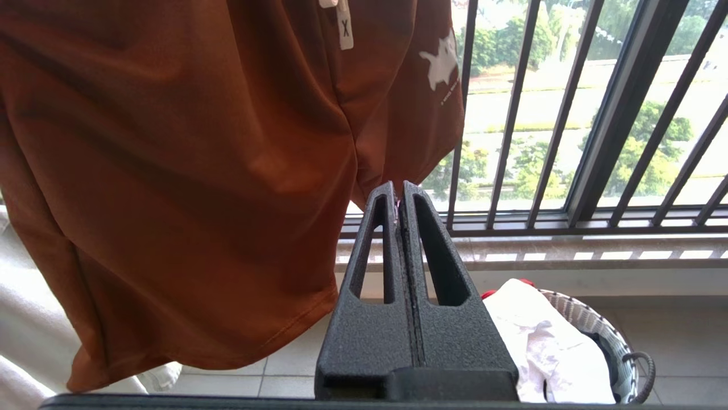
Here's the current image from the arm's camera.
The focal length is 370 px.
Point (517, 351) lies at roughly 82.0 centimeters from the camera.
